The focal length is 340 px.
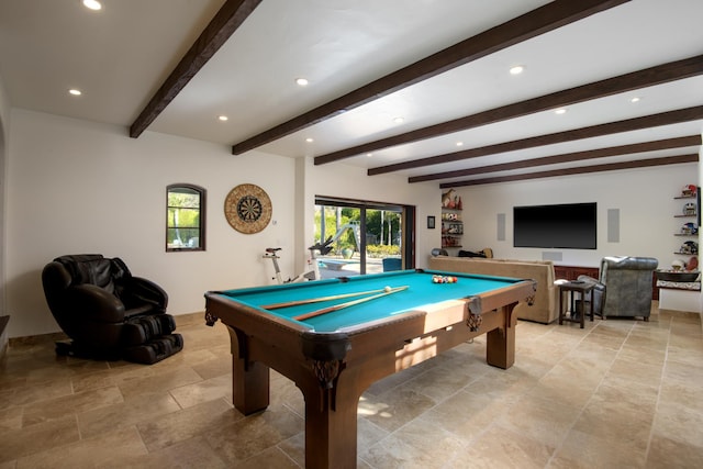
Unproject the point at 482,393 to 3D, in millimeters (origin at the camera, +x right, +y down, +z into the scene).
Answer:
(1062, 1288, 2756)

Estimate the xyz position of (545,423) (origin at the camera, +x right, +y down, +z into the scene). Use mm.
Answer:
(1320, 1287, 2320)

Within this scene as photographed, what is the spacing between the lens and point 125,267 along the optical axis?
425 cm

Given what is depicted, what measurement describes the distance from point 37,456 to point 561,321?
5676 mm

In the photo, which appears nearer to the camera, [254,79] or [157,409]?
[157,409]

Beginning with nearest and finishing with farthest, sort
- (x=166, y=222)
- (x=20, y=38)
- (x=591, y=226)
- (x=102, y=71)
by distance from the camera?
(x=20, y=38) → (x=102, y=71) → (x=166, y=222) → (x=591, y=226)

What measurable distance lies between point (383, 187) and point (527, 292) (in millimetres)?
4830

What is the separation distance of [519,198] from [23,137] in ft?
30.6

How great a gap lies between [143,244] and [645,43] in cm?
566

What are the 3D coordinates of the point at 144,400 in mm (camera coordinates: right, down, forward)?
(-1598, 1280, 2629)

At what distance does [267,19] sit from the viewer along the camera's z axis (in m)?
2.21

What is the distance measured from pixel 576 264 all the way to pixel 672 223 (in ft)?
5.97

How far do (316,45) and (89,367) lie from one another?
3.59m

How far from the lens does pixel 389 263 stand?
8.29 metres

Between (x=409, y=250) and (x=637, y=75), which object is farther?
(x=409, y=250)

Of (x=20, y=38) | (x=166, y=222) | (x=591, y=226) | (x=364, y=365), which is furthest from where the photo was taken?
(x=591, y=226)

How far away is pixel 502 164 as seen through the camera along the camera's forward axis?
22.4 feet

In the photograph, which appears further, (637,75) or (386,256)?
(386,256)

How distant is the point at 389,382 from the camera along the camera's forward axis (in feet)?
9.66

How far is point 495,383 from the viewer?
2.94m

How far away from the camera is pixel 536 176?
777cm

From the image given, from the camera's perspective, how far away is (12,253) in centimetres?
383

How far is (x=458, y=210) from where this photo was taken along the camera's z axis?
9844 millimetres
